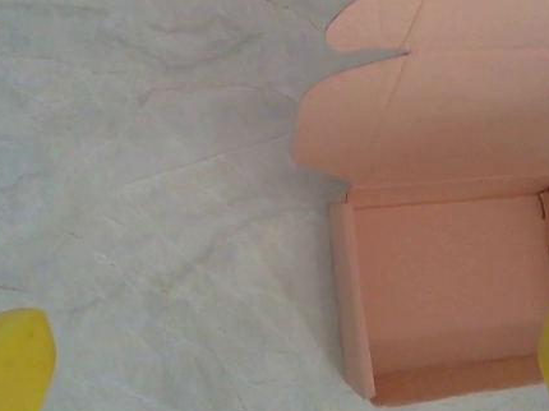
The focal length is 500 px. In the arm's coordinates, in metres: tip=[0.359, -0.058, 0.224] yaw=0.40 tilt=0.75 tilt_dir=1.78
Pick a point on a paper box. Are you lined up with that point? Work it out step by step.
Paper box: at (533, 75)
Spot straight below the gripper: (231, 304)
Error right in the image ≈ 0.118 m
Error up in the image ≈ 0.094 m
Image right, in the arm's axes = (cos(yaw), sin(yaw)) = (cos(0.40), sin(0.40)) = (0.921, 0.389)
Image up, in the arm's axes = (-sin(yaw), cos(yaw)) = (-0.389, 0.921)
Move = error right * image right + error up * image up = 0.118 * (0.921, 0.389) + 0.094 * (-0.389, 0.921) = (0.072, 0.132) m
Goal = tip + move = (0.359, -0.058) + (0.072, 0.132) = (0.431, 0.074) m
Distance to move = sqrt(0.072^2 + 0.132^2) = 0.150 m
Lined up (within 0.02 m)? 0.150 >= 0.02, so no
